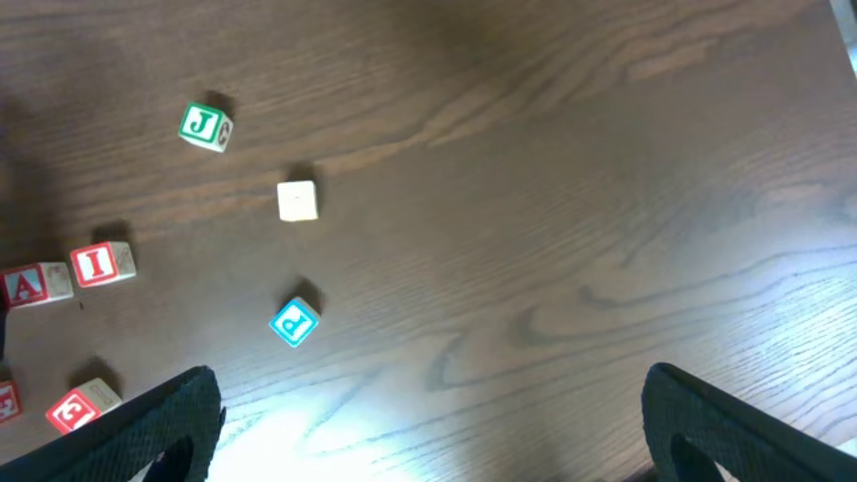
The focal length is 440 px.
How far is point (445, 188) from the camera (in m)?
0.422
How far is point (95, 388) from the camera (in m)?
0.355
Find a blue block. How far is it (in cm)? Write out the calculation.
Location: (296, 322)
Endpoints: (280, 336), (310, 307)
Size in the image = √((310 − 280)² + (336 − 307)²) = 42 px
Physical size ≈ 3.4 cm
Distance from the camera = focal length × physical size ÷ size in the image = 440 × 3.4 ÷ 42 = 35.6 cm
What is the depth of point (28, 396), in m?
0.362
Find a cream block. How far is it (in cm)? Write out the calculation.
Location: (297, 200)
Endpoints: (295, 181), (299, 221)
Size in the image = √((299 − 295)² + (221 − 181)²) = 40 px
Physical size ≈ 3.4 cm
Distance from the camera = focal length × physical size ÷ size in the image = 440 × 3.4 ÷ 40 = 37.4 cm
